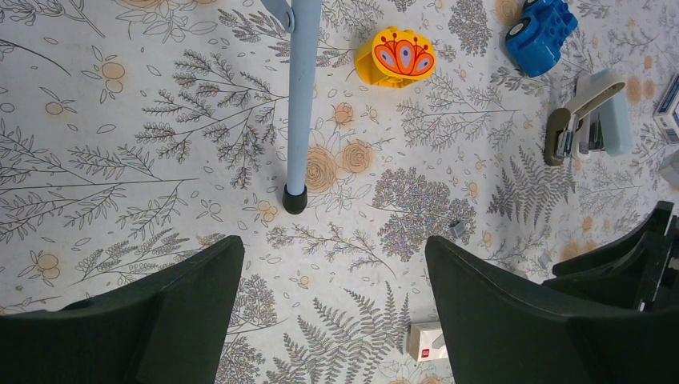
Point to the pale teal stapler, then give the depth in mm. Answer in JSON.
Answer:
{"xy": [596, 120], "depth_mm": 404}

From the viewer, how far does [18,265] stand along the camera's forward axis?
21.2 centimetres

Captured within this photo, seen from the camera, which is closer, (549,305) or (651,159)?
(549,305)

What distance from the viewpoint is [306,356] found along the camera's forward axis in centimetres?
29.5

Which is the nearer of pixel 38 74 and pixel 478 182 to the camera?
pixel 38 74

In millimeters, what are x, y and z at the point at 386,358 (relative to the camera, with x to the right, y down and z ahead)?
(43, 157, 329)

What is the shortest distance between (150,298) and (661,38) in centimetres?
72.6

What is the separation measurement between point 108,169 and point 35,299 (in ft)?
0.304

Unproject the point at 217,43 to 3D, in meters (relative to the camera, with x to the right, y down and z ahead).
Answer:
(-0.092, -0.113, 0.255)

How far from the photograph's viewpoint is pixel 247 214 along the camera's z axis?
0.269m

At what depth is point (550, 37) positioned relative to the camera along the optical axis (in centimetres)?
35.4

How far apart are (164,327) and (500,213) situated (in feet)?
1.231

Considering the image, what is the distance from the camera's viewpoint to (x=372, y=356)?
1.058ft

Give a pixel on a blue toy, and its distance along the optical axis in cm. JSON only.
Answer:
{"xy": [540, 32], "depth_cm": 34.8}

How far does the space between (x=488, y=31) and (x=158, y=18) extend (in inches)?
12.54

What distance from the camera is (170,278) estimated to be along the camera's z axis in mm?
93

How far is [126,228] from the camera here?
23.5 cm

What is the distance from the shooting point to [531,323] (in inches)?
2.73

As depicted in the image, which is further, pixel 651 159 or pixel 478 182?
pixel 651 159

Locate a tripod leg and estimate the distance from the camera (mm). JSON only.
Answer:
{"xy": [300, 104], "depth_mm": 187}

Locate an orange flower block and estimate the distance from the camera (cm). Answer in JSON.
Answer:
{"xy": [396, 56], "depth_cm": 28.4}
